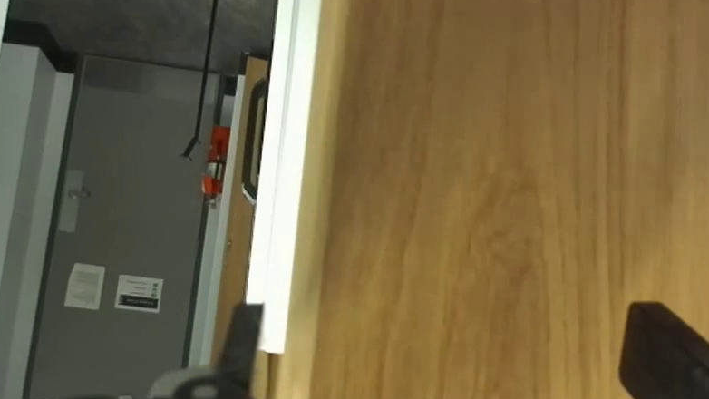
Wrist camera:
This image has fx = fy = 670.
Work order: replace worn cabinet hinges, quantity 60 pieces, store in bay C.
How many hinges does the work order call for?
The work order calls for 60 pieces.
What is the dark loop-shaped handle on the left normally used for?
It is normally gripped by hand to pull something open or closed.
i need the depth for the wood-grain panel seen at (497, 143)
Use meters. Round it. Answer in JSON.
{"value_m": 0.25}
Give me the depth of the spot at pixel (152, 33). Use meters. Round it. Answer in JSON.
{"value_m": 4.84}
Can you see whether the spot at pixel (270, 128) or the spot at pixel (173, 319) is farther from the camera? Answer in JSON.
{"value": "spot at pixel (173, 319)"}
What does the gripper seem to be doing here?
It seems to be working close to a large wooden panel, possibly to open or move it.
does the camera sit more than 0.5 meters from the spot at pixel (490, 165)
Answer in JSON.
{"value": false}
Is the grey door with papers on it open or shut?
It looks shut.
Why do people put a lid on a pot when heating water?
A lid keeps the heat in so the water boils sooner.
